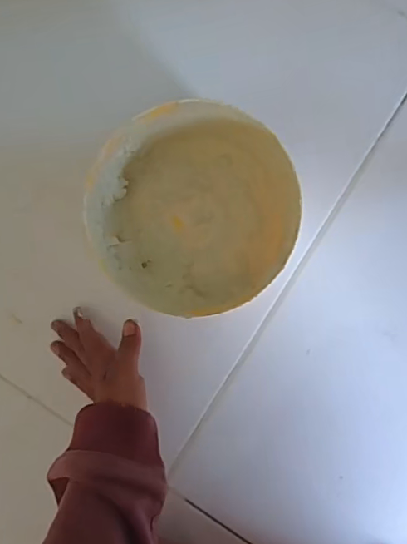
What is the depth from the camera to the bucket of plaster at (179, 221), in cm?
43.8
